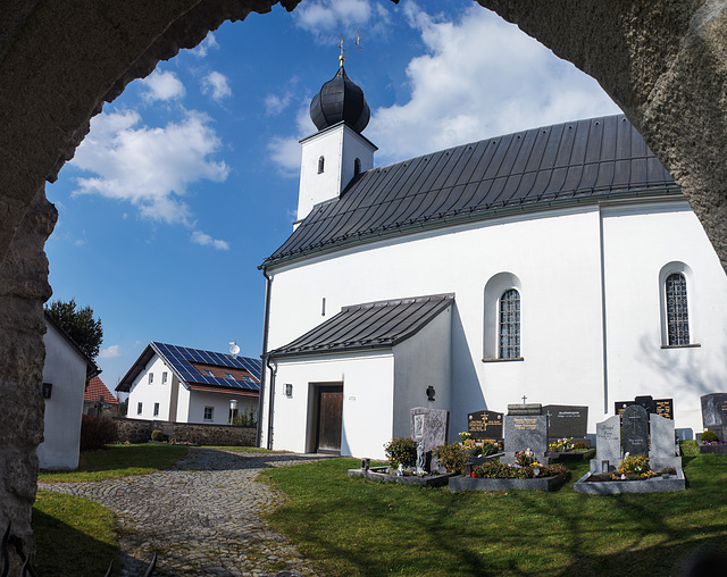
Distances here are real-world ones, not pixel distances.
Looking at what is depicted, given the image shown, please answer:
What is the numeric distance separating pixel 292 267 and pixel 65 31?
22.9 m

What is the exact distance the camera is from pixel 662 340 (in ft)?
55.5

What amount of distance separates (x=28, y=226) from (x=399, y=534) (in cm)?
610

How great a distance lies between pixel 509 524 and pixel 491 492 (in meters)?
1.94

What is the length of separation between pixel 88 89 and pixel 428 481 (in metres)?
9.69

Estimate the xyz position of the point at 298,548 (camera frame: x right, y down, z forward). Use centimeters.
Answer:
(-78, 311, 732)

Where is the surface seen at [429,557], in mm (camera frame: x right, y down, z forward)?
(768, 3106, 7066)

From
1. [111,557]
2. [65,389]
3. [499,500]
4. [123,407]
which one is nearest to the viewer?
[111,557]

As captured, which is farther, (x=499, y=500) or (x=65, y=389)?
(x=65, y=389)

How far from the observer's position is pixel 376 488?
436 inches

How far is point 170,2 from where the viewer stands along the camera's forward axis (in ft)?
8.36

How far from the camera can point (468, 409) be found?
757 inches

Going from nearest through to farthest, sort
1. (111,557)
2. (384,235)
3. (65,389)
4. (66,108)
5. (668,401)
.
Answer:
1. (66,108)
2. (111,557)
3. (65,389)
4. (668,401)
5. (384,235)

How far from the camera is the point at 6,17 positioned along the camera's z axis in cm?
246

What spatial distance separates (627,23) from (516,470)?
32.1 feet

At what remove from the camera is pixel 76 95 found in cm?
266

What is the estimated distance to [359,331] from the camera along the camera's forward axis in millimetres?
19406

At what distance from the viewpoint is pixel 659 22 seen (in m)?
1.67

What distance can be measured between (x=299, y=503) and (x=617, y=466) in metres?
5.83

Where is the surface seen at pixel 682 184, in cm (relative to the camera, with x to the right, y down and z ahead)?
(90, -29, 173)

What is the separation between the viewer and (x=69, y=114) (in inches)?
105

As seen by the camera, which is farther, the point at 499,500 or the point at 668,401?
the point at 668,401

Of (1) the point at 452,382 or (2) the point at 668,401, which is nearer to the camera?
(2) the point at 668,401
